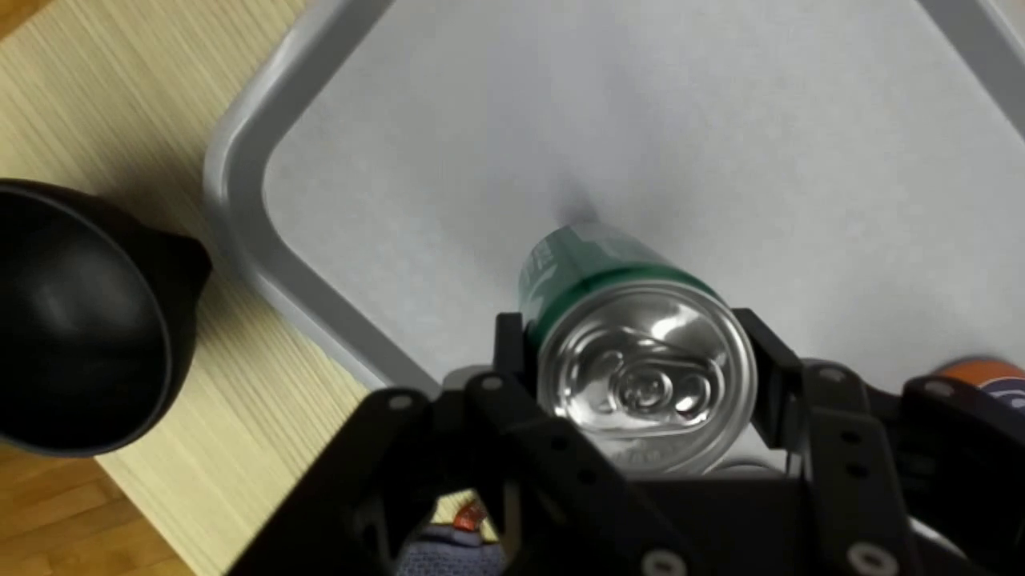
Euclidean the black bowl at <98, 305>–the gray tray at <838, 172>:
35 cm
